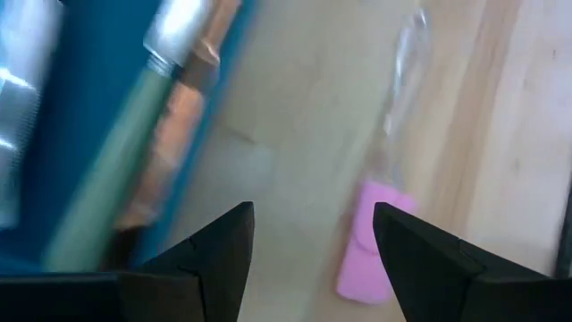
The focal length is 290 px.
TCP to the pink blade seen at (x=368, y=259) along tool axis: 4 cm
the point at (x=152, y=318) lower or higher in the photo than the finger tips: lower
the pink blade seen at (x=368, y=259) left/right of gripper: right
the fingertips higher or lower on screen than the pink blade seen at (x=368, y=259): higher
